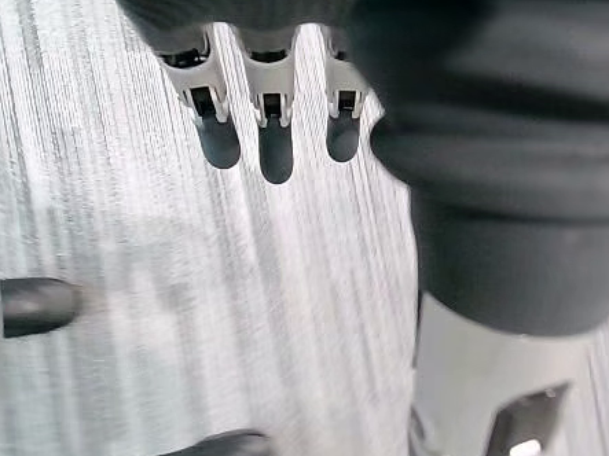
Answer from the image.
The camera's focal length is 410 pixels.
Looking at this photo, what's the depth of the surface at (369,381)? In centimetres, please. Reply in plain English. The camera depth at the surface at (369,381) is 63.1 centimetres.
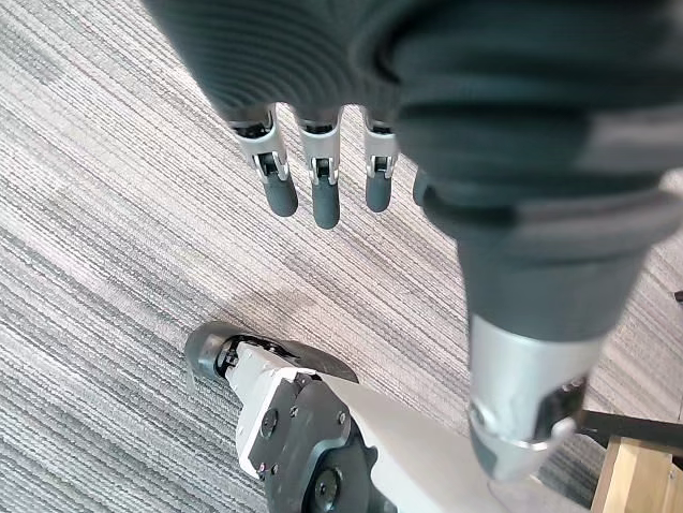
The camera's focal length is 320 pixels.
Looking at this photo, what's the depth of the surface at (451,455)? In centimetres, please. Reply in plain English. The camera depth at the surface at (451,455) is 9.3 centimetres.
